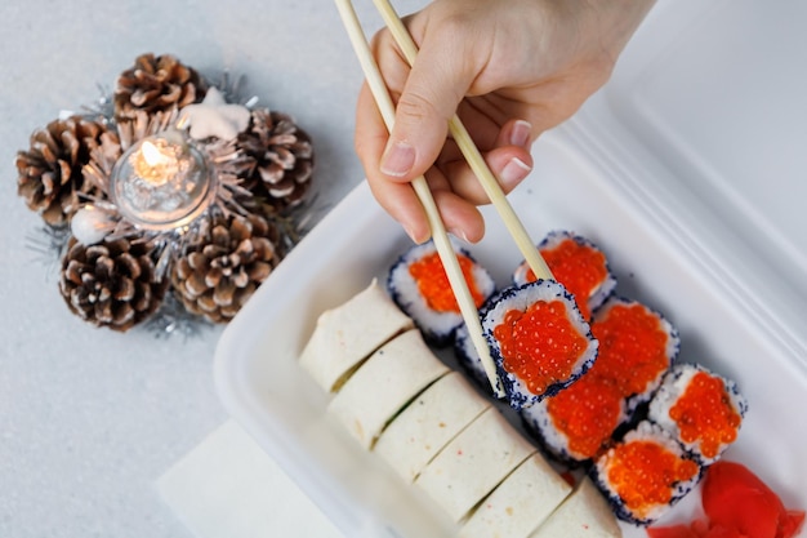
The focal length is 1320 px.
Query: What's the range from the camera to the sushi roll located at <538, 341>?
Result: 46.1 cm
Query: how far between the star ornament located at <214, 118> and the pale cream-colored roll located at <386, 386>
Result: 14.0 cm
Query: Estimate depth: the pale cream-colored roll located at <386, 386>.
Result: 56.0 cm
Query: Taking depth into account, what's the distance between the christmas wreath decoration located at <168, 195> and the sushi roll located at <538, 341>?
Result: 19.2 cm
